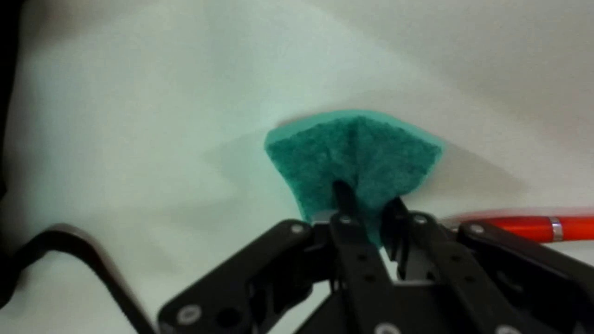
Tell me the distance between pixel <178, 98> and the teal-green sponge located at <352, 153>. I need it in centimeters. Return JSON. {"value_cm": 9.8}
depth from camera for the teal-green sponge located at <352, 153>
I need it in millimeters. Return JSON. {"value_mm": 160}
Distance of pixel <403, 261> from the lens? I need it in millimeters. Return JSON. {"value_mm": 129}
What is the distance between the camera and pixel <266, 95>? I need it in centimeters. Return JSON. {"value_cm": 17.2}
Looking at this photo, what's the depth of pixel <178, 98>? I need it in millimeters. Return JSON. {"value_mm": 183}
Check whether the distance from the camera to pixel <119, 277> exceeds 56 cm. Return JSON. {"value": false}
